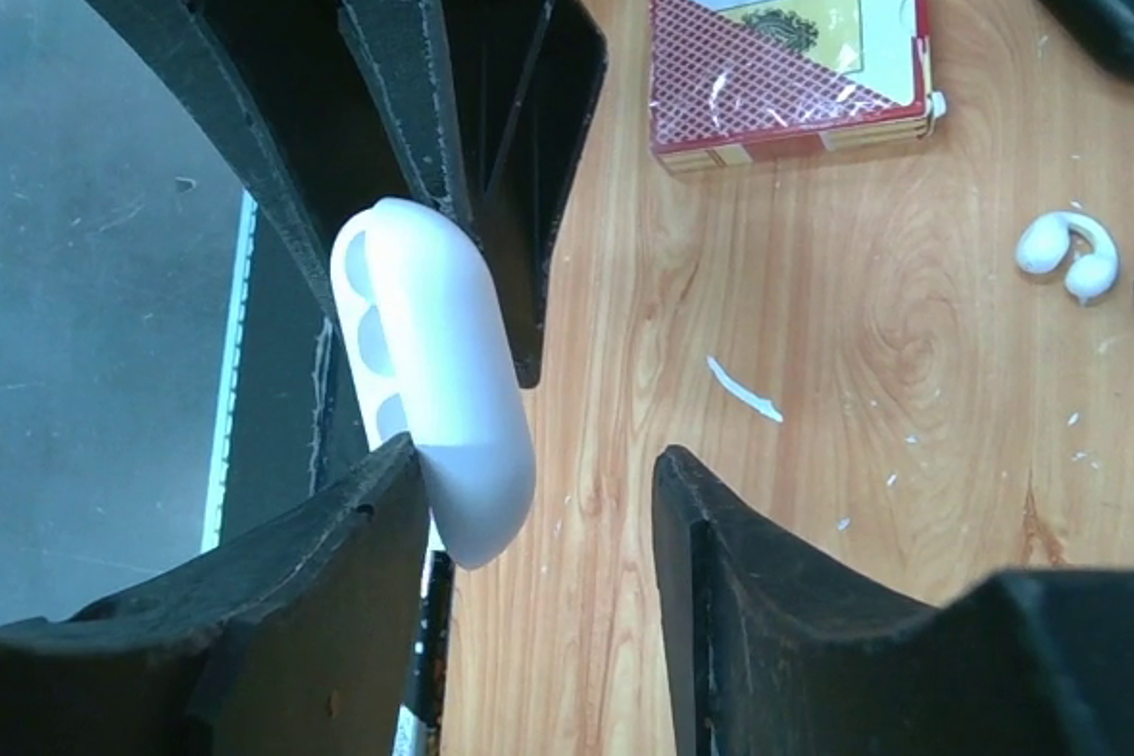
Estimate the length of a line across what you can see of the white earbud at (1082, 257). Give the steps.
Physical size ~ 2.7 cm
Opposite edges: (1028, 227), (1115, 276)
Size in pixels = sqrt((1115 - 1028)**2 + (276 - 227)**2) = 100 px
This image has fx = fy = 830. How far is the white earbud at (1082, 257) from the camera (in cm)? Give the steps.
Depth = focal length * physical size / size in pixels = 830 * 2.7 / 100 = 22.4 cm
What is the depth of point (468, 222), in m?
0.148
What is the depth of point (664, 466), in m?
0.131
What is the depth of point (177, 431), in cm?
40.2
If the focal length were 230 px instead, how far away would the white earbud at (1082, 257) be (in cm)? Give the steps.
Depth = focal length * physical size / size in pixels = 230 * 2.7 / 100 = 6.2 cm
